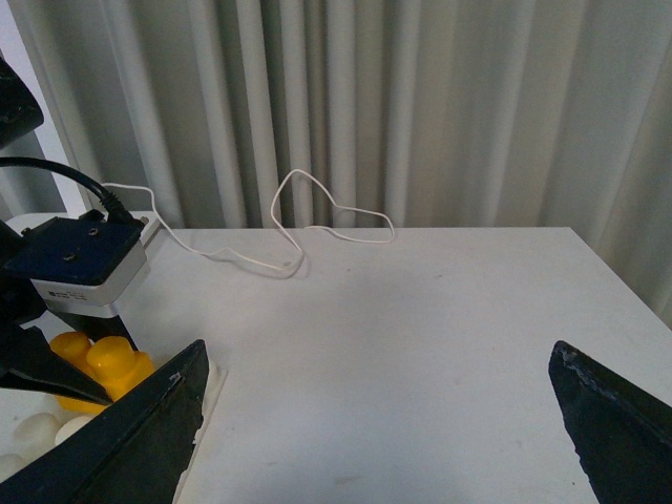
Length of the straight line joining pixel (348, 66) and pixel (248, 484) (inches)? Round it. 17 in.
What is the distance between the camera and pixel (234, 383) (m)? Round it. 0.34 m.
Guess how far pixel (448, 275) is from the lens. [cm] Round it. 47 cm.
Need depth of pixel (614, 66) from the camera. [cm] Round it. 49 cm.
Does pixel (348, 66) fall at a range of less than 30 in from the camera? Yes.
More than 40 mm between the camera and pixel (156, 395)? Yes.
